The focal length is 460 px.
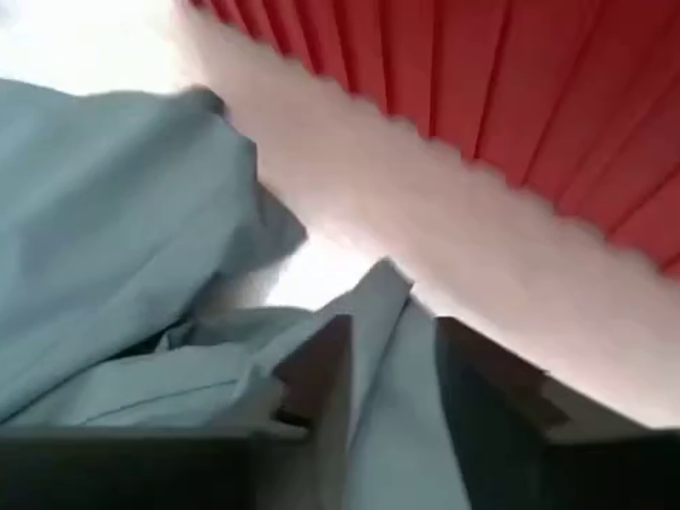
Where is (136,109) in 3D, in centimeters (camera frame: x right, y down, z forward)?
(-12.6, -9.0, 28.6)

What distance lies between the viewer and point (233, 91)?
33.8 cm

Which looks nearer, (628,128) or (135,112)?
(628,128)

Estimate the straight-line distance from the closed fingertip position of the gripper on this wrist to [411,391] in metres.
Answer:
0.14

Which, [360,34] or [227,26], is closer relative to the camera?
[360,34]

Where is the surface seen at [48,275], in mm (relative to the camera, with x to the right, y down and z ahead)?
(-162, 11, 256)

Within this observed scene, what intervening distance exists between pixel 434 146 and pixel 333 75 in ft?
0.29

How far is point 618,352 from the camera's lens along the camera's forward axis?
0.24m

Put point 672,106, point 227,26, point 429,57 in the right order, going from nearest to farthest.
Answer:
1. point 672,106
2. point 429,57
3. point 227,26

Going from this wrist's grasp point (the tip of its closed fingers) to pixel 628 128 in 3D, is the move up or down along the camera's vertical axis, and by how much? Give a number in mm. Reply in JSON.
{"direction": "up", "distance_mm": 71}

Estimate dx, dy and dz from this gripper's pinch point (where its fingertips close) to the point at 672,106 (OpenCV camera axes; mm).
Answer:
(107, -72, 53)

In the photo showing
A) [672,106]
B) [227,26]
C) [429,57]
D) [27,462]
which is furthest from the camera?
[227,26]

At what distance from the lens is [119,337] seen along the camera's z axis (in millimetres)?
246

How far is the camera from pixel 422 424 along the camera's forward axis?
0.762 feet

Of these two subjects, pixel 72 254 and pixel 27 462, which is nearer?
pixel 27 462

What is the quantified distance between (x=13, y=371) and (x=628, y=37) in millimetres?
309

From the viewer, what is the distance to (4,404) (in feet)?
0.76

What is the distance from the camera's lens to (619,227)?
241mm

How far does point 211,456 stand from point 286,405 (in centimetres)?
2.9

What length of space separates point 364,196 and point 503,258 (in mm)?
92

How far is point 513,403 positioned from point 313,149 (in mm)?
265

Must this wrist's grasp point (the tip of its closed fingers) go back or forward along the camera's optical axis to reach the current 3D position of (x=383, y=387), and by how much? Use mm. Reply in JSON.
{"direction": "forward", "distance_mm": 131}

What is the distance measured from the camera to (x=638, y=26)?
0.469 feet

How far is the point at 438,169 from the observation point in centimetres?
29.3

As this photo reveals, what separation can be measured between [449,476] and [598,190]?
0.16m

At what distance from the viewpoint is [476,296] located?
257 millimetres

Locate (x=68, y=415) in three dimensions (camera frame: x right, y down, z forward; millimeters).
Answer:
(-139, 82, 235)
